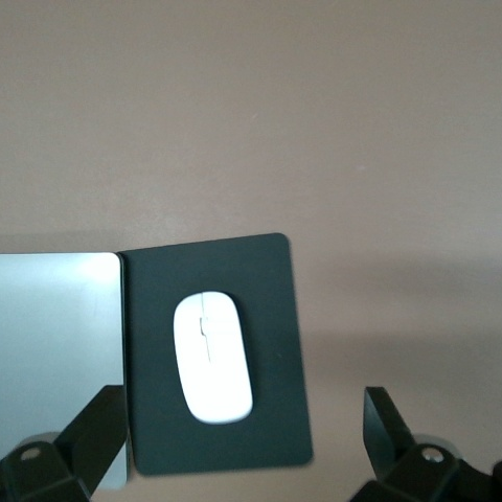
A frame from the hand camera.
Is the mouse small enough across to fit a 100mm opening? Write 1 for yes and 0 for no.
1
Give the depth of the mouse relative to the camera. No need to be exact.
About 346mm from the camera.
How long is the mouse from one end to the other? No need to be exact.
Approximately 115mm.
